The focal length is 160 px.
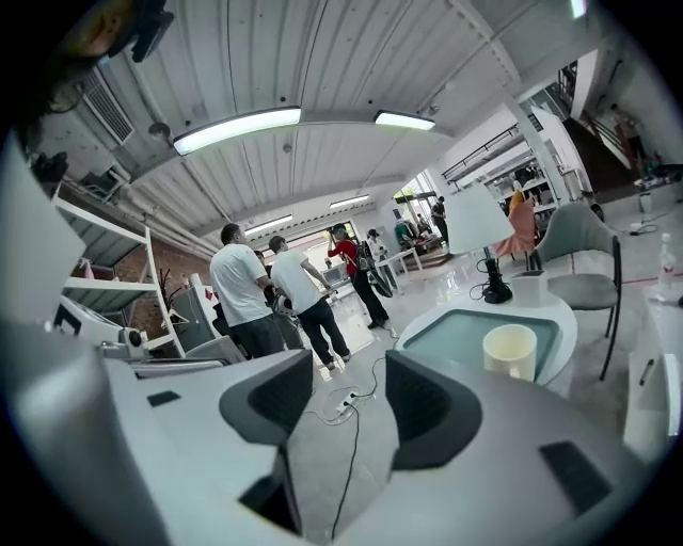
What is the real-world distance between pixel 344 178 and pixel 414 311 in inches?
123.78

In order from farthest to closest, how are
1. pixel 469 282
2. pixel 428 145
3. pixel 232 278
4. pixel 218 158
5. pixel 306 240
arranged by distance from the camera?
pixel 306 240, pixel 428 145, pixel 469 282, pixel 218 158, pixel 232 278

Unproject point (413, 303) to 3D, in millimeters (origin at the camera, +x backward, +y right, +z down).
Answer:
(-2429, 1078, 492)

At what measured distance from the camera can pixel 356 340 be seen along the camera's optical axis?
2.009 meters

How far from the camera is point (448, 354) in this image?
1.048 ft

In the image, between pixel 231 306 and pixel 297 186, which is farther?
pixel 297 186

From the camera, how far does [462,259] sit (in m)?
3.273

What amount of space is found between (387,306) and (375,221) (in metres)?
2.781

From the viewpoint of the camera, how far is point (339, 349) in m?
1.602

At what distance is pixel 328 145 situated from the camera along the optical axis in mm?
2197

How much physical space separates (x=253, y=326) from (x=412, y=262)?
446.5cm

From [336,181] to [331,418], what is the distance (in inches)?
157.81

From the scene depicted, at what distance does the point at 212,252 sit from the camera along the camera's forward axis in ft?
9.960

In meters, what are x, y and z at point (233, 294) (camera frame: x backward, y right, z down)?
(-1.033, -0.820, 0.163)

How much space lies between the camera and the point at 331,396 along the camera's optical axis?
1192 mm

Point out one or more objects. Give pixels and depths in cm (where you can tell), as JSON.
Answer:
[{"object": "lamp", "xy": [476, 224], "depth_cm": 36.3}, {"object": "trailing cable", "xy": [354, 452]}]

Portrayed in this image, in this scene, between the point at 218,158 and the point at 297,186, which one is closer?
the point at 218,158

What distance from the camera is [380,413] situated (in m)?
0.849
